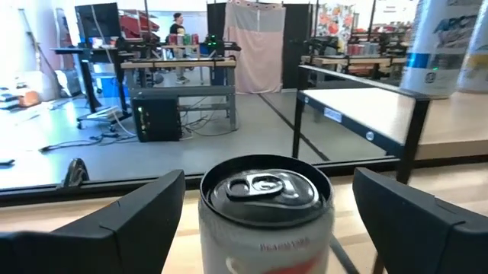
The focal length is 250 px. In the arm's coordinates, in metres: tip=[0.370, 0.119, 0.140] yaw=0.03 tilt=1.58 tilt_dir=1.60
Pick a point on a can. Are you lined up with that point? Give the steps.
Can: pixel (266, 221)
Going straight down, the gripper lands at: (268, 182)
Offset right in the picture ≈ -0.003 m
Offset up in the picture ≈ -0.022 m
Picture right, in the arm's axes = (cos(yaw), sin(yaw)) = (cos(0.03), sin(0.03)) = (1.000, 0.030)
Picture up, in the arm's axes = (-sin(yaw), cos(yaw)) = (-0.030, 1.000)
Move = offset right × picture right + offset up × picture up = -0.003 × (1.000, 0.030) + (-0.022) × (-0.030, 1.000) = (-0.002, -0.022) m
New position = tip + move = (0.370, 0.119) + (-0.002, -0.022) = (0.368, 0.097) m
Distance to move = √((-0.002)² + (-0.022)²) = 0.022 m
Lined up (within 0.02 m)? 0.022 ≥ 0.02, so no
